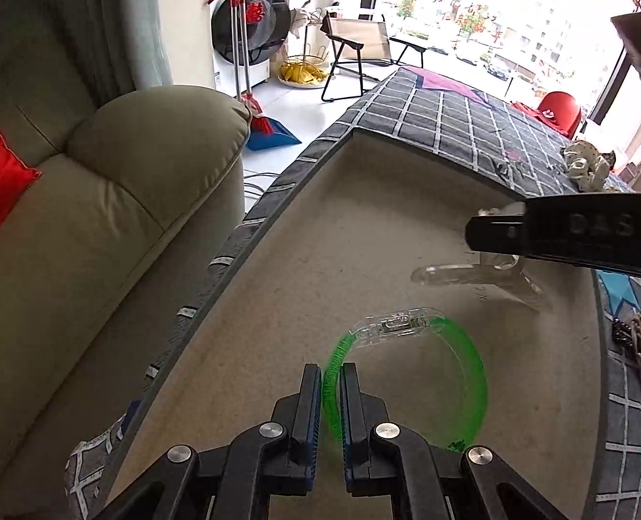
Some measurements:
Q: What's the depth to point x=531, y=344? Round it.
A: About 0.15 metres.
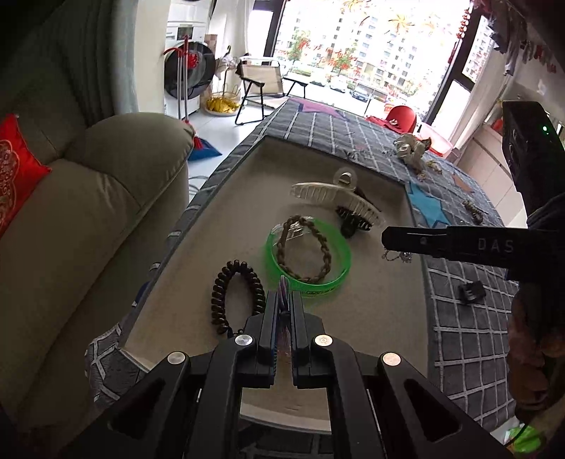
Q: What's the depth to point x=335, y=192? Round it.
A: About 0.23 metres.
